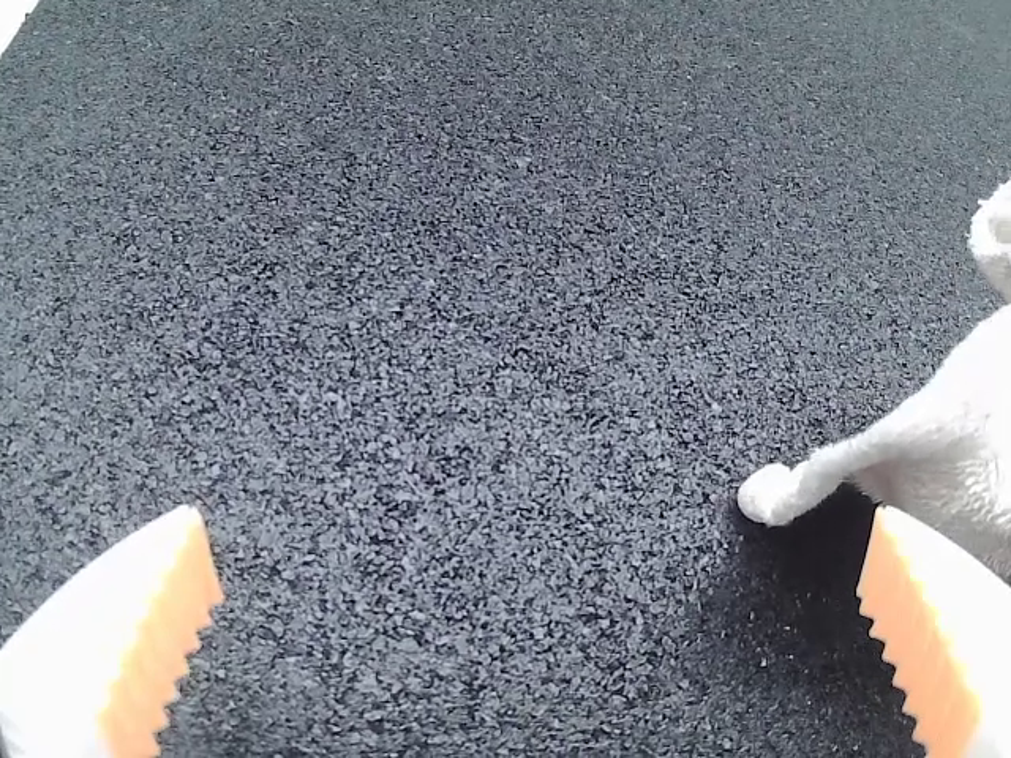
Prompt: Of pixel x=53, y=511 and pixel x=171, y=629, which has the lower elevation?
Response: The one that's lower is pixel x=53, y=511.

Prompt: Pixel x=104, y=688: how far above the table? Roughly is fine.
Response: Pixel x=104, y=688 is 62 millimetres above the table.

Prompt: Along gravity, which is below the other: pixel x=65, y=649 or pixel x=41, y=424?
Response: The one that's lower is pixel x=41, y=424.

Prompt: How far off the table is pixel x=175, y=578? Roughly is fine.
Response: Relative to the table, the height of pixel x=175, y=578 is 48 millimetres.

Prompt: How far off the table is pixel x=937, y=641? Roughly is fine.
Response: Pixel x=937, y=641 is 70 millimetres above the table.

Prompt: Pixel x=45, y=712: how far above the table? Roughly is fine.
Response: Relative to the table, the height of pixel x=45, y=712 is 64 millimetres.

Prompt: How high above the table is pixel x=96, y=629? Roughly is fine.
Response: Relative to the table, the height of pixel x=96, y=629 is 56 millimetres.

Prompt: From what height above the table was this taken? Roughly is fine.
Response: The lens's height over the table is 153 millimetres.

